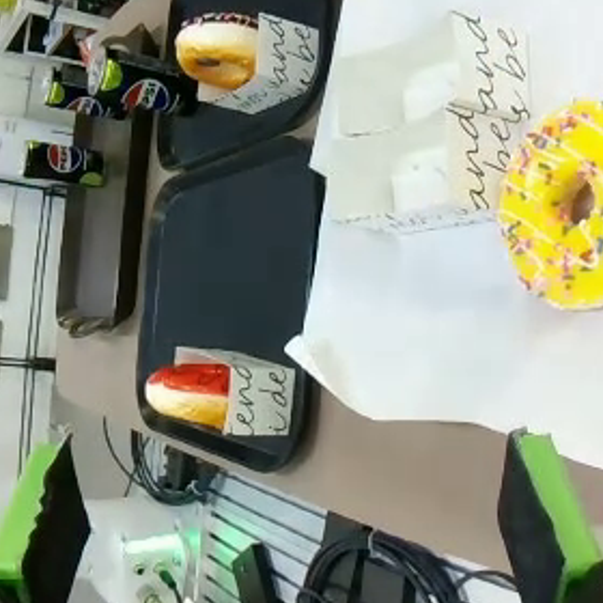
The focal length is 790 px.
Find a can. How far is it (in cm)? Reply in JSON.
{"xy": [67, 164], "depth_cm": 91.7}
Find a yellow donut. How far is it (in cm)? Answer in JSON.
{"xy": [591, 197], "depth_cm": 32.7}
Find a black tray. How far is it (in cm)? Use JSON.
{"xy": [235, 222], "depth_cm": 65.6}
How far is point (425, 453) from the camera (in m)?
0.451
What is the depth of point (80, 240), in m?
0.982
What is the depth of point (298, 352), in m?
0.479
